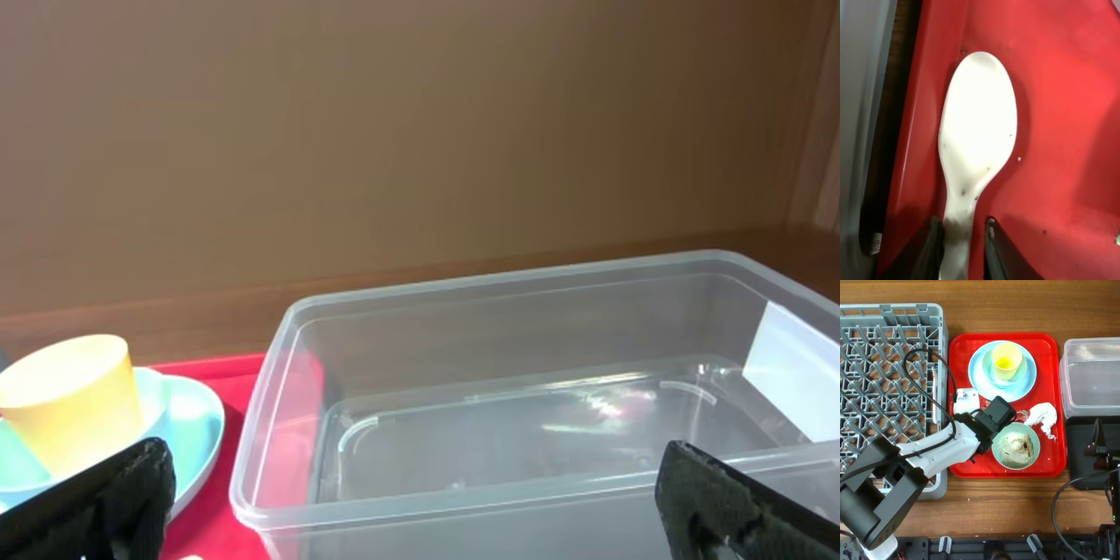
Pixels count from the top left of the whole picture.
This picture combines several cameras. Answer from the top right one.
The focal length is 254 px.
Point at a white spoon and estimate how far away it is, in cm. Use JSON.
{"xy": [977, 133], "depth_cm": 10.0}
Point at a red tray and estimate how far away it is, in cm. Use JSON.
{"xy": [1065, 116], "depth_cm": 10.2}
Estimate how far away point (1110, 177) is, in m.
0.096
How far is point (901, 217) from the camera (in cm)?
9.9
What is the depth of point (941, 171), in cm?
11.0
